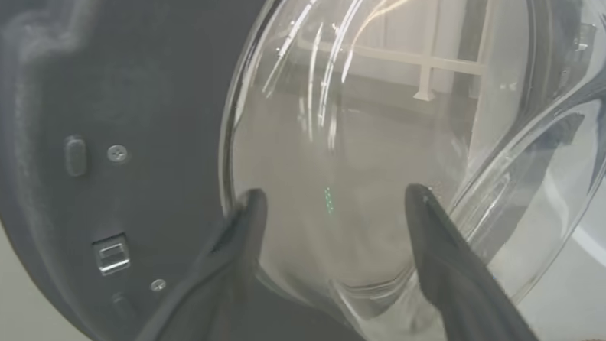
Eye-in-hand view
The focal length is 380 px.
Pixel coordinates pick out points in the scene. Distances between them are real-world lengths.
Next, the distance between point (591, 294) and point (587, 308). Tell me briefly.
About 3 centimetres.
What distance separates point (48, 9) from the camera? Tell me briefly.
Maybe 13 centimetres.
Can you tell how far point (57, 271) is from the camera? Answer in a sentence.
It's about 15 centimetres away.
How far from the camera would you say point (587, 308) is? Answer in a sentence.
It's roughly 49 centimetres from the lens.
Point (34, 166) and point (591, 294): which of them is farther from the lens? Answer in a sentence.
I think point (591, 294).
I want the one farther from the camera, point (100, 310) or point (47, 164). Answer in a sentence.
Point (100, 310), it's more distant.
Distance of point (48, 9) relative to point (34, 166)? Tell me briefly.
Looks like 5 centimetres.
